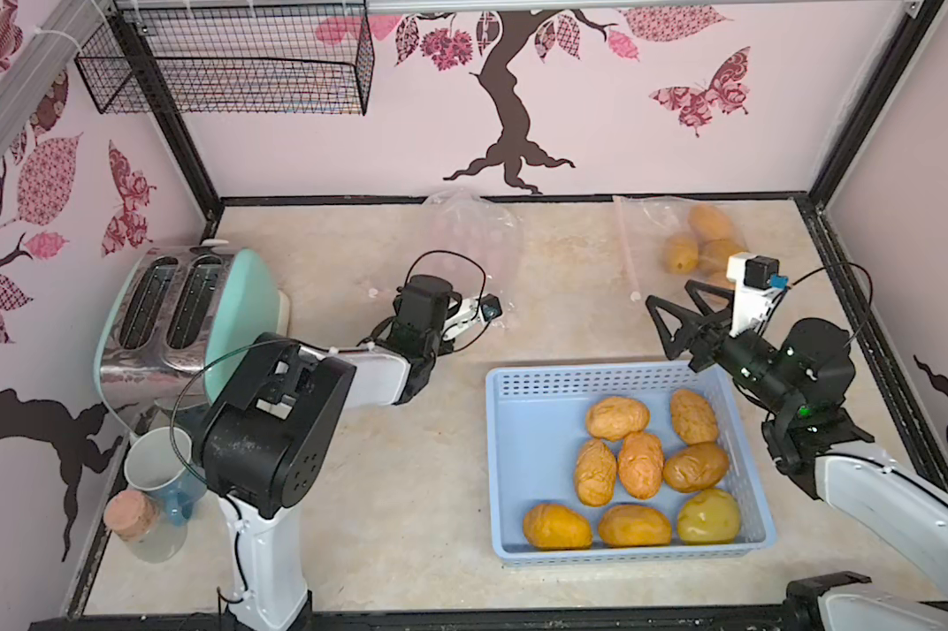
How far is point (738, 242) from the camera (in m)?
1.111
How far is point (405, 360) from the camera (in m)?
0.730
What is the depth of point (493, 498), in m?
0.792
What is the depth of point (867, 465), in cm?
58.3
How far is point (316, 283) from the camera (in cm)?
110.7
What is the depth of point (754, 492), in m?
0.800
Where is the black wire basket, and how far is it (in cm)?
(300, 59), 80.3 cm
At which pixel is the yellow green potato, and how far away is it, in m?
(711, 512), 0.822 m
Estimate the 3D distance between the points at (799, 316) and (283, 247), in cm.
90.6
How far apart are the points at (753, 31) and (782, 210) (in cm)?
36.4
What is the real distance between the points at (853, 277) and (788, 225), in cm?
14.8
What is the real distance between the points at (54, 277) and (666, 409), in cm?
82.4
